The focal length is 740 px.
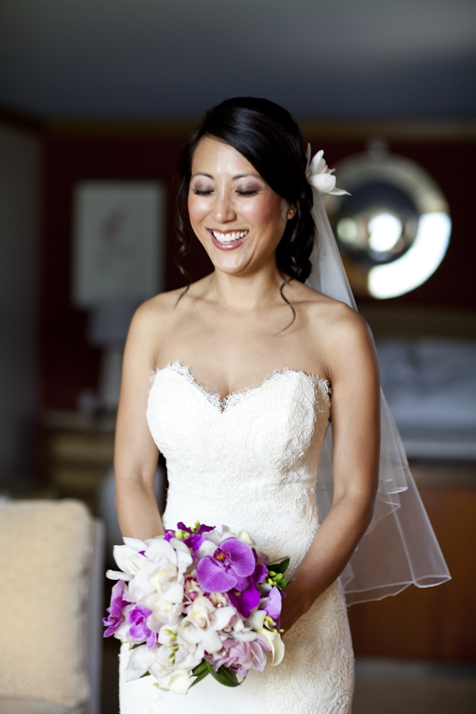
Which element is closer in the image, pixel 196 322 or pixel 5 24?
pixel 196 322

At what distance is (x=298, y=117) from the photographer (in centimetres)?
611

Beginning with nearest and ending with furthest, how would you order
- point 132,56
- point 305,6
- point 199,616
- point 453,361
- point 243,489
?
1. point 199,616
2. point 243,489
3. point 305,6
4. point 132,56
5. point 453,361

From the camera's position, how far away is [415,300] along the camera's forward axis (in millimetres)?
6047

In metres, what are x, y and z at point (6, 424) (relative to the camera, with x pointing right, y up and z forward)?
(-1.87, -0.55, 5.99)

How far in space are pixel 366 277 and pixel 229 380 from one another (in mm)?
4610

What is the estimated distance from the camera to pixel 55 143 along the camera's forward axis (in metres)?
6.39

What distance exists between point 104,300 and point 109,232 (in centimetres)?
58

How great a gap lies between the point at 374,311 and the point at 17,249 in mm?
2984

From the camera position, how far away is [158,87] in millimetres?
5211

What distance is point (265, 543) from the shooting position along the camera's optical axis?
5.35ft

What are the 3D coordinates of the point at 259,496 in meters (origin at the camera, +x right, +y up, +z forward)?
(0.05, -0.31, 1.64)

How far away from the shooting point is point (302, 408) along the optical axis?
63.2 inches

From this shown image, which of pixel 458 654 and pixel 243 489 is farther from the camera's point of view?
pixel 458 654

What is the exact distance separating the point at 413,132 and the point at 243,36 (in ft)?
7.71

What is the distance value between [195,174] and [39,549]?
51.0 inches

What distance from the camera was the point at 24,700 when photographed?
2.10 metres

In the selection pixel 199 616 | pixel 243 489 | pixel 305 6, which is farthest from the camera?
pixel 305 6

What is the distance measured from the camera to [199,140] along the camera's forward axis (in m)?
1.62

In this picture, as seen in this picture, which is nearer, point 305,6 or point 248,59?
point 305,6

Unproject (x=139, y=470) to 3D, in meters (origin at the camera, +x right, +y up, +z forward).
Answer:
(-0.23, -0.26, 1.72)

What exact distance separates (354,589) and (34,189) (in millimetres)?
5206

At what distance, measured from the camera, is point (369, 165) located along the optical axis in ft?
19.8
